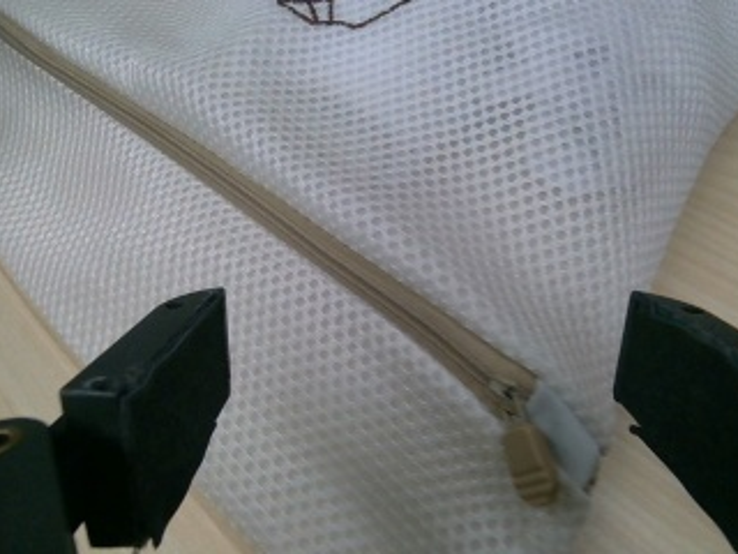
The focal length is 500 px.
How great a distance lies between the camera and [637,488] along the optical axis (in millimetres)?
133

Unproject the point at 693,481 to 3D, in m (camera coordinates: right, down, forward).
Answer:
(0.048, 0.030, 0.073)

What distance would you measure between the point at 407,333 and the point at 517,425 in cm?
3.7

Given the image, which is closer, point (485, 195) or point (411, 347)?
point (411, 347)

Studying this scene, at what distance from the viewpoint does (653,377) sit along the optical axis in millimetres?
82

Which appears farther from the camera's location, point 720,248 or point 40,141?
point 40,141

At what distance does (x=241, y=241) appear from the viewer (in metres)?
0.17

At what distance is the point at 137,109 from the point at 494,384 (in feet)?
0.59

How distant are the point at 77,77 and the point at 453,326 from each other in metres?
0.20

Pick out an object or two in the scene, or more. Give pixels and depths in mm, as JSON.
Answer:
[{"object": "beige zipper", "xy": [347, 261], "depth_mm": 150}]

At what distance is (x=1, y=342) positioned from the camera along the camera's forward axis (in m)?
0.17

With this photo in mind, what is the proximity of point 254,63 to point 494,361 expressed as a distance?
151 millimetres

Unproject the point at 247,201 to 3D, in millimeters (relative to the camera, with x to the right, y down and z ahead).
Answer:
(-42, -26, 173)

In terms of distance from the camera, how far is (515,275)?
13.7 centimetres

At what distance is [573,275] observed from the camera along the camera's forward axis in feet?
0.43

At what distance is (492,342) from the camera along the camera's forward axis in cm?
12.4

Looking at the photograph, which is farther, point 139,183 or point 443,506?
point 139,183

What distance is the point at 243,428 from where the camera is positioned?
0.434ft
